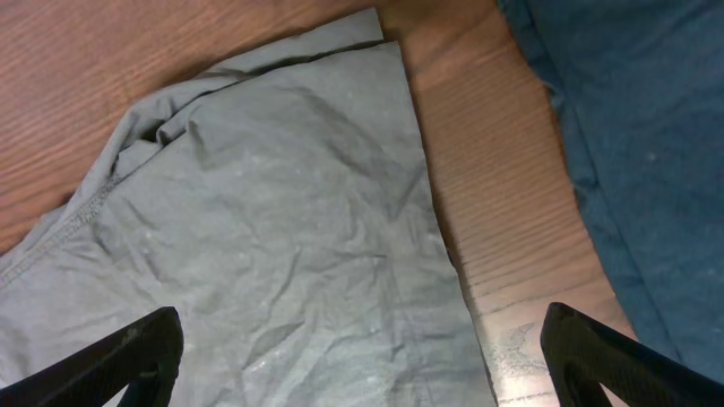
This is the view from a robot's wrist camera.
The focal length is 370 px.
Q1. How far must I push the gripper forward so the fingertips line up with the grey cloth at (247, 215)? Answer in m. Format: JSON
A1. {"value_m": 0.180}

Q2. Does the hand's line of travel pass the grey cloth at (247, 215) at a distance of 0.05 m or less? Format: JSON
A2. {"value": false}

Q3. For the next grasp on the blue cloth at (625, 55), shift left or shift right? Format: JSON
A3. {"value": "right"}

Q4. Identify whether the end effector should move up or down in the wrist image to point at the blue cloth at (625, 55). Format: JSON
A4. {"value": "up"}

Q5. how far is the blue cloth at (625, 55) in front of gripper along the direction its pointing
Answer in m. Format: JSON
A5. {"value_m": 0.160}

